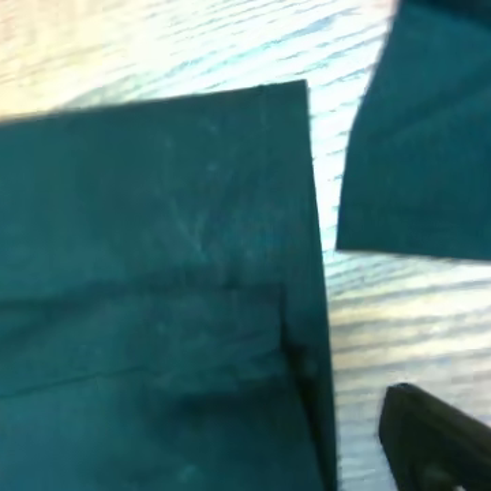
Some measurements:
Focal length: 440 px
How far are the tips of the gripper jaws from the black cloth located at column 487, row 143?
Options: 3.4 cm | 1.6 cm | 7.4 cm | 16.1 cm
16.1 cm
